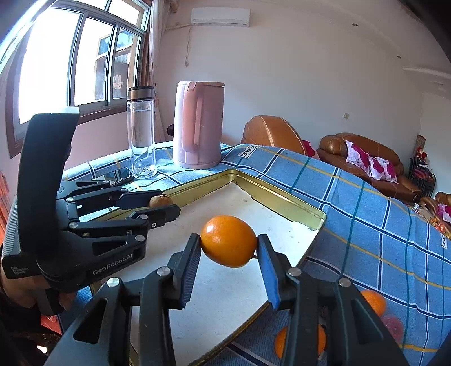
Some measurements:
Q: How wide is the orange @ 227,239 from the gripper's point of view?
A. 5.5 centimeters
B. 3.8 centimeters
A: B
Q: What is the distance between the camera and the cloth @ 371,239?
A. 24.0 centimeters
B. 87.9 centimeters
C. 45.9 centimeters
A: A
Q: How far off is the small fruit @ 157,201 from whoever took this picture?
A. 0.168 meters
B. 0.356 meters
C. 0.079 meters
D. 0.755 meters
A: A
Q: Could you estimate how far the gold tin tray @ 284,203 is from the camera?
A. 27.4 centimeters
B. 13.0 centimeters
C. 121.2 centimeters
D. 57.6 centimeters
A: A
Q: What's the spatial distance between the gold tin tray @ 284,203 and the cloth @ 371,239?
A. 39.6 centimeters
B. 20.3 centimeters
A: B
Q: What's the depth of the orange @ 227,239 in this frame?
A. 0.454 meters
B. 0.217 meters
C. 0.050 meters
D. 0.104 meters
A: D
